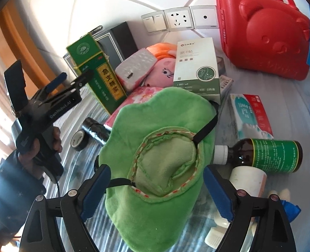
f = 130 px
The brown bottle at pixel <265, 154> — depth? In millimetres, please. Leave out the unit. 114
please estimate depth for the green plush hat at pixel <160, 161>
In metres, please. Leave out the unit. 0.14
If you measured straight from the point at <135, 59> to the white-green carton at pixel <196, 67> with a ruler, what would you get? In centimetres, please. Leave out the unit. 12
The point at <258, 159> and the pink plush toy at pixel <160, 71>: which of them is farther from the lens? pink plush toy at pixel <160, 71>
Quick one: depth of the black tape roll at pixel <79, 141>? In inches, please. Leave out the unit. 10
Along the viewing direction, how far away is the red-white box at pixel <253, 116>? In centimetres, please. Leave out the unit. 18
